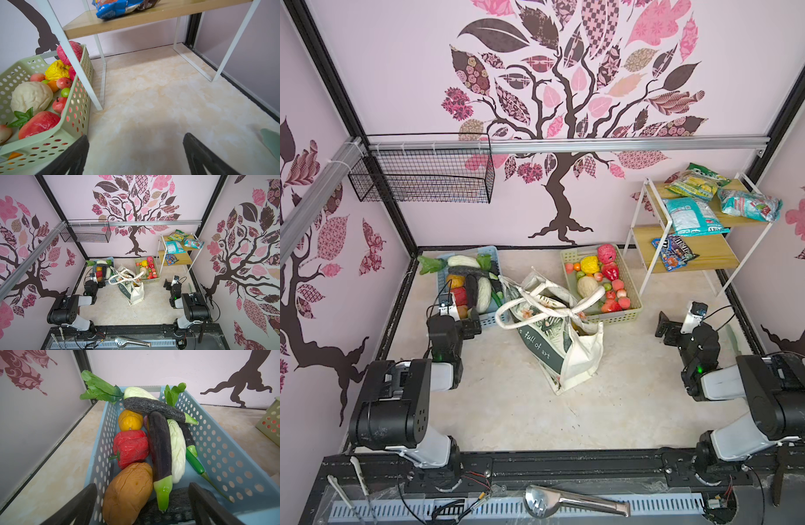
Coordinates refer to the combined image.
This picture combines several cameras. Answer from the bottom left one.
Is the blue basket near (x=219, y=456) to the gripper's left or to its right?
right
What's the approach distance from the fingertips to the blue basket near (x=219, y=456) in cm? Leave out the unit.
7
